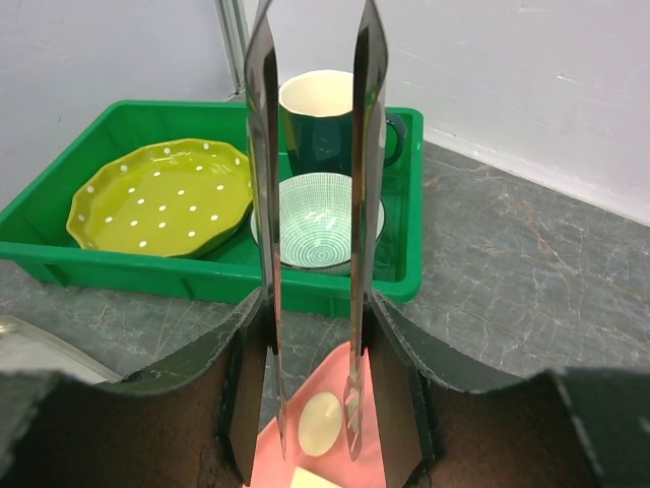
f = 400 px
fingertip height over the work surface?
16 centimetres.
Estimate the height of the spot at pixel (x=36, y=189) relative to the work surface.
6 centimetres.
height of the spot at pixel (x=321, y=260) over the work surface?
2 centimetres.
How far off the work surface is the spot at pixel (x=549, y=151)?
2 centimetres.
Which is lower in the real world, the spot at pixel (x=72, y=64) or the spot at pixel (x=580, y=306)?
The spot at pixel (x=580, y=306).
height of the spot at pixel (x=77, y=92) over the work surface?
6 centimetres.
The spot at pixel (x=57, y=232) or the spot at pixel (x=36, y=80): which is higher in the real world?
The spot at pixel (x=36, y=80).
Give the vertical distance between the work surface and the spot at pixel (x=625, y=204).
0 centimetres.
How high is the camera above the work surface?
29 centimetres.
